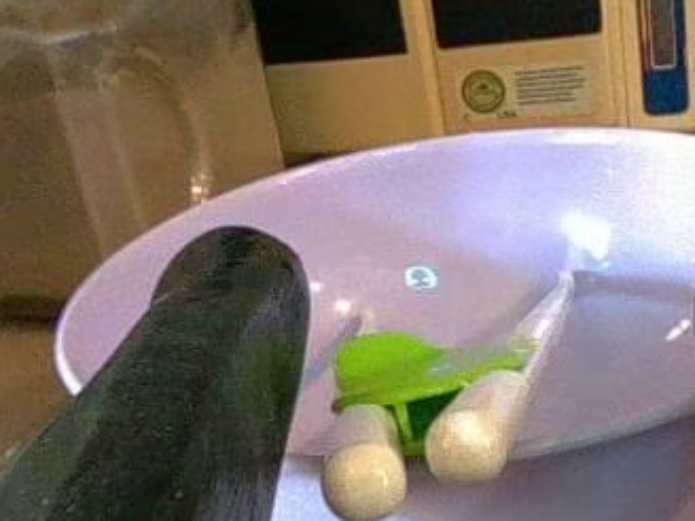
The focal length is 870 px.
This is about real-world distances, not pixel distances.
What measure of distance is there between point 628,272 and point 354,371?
0.11m

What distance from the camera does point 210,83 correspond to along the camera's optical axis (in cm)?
31.8

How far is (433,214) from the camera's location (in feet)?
0.78

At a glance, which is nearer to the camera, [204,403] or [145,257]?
[204,403]

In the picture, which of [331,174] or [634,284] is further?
[331,174]

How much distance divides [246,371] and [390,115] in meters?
0.31

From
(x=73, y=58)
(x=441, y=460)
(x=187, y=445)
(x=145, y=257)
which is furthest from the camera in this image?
(x=73, y=58)

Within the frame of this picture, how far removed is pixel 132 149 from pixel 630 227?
6.55 inches

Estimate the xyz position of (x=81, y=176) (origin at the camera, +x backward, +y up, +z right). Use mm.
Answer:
(-288, 27, -86)

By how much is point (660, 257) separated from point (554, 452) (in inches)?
4.31

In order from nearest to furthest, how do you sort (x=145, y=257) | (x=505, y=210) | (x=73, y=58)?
(x=145, y=257) → (x=505, y=210) → (x=73, y=58)

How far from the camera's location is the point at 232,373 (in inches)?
2.98

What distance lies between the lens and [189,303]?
85 millimetres

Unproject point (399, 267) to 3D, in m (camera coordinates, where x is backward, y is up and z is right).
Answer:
(-0.234, -0.002, 0.015)

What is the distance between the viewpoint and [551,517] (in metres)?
0.12

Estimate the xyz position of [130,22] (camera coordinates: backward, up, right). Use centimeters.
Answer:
(-28.5, 7.8, -7.0)

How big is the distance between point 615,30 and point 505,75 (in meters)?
0.05

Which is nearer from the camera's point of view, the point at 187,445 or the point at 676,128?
the point at 187,445

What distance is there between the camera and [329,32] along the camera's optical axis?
37.9 cm

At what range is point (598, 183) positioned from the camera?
0.721 ft

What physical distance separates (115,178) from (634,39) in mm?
205

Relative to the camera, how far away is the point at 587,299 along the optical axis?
0.21m

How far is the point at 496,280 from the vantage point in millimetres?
228
